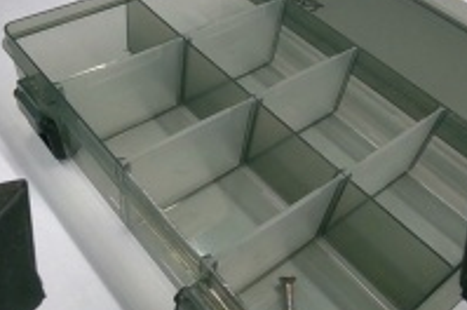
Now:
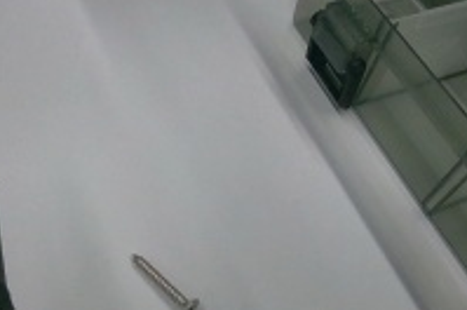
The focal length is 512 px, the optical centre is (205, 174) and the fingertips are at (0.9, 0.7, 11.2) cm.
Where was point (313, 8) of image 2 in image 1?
[14, 85]
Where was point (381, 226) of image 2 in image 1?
[92, 247]
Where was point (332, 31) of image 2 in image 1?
[27, 101]
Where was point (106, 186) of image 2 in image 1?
out of view
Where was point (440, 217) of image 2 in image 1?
[136, 230]
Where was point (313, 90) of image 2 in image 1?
[40, 149]
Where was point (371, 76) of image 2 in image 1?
[66, 131]
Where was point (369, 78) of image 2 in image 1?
[66, 133]
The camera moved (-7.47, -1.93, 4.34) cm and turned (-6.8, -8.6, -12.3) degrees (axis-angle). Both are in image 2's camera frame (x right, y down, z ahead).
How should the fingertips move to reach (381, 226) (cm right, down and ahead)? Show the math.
In image 1: (92, 247)
Lens distortion: small
With the camera's turn undone = (92, 247) rotated by (6.8, 8.6, 12.3) degrees = (165, 168)
Shift in x = 165 - 381 = -216 px
Pixels from centre = 165 - 205 = -40 px
Depth = (focal length * move right - pixels from centre * move ahead) / shift = (512 * (-7.47) - (-40) * 4.34) / (-216) = (-3824.64 - (-173.6)) / (-216) = -3651.04 / (-216) = 16.9 cm
Right of the camera = (x - centre x) * depth / focal length = (381 - 205) * 16.9 / 512 = 5.8 cm
Down from the camera = (y - centre y) * depth / focal length = (226 - 174) * 16.9 / 512 = 1.7 cm
From the fingertips = (right, down, depth) - fingertips = (5.8, 1.7, 16.9) - (0.9, 0.7, 11.2) = (4.9, 1.0, 5.7) cm
Between the fingers? no
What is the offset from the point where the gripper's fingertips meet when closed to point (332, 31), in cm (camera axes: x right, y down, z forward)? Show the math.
In image 1: (27, 101)
Lens distortion: small
With the camera's turn undone = (27, 101) rotated by (6.8, 8.6, 12.3) degrees = (131, 14)
Shift in x = 131 - 332 = -201 px
Pixels from centre = 131 - 205 = -74 px
Depth = (focal length * move right - pixels from centre * move ahead) / shift = (512 * (-7.47) - (-74) * 4.34) / (-201) = (-3824.64 - (-321.16)) / (-201) = -3503.48 / (-201) = 17.4 cm
Right of the camera = (x - centre x) * depth / focal length = (332 - 205) * 17.4 / 512 = 4.3 cm
Down from the camera = (y - centre y) * depth / focal length = (31 - 174) * 17.4 / 512 = -4.9 cm
From the fingertips = (right, down, depth) - fingertips = (4.3, -4.9, 17.4) - (0.9, 0.7, 11.2) = (3.4, -5.6, 6.2) cm
Between the fingers? no
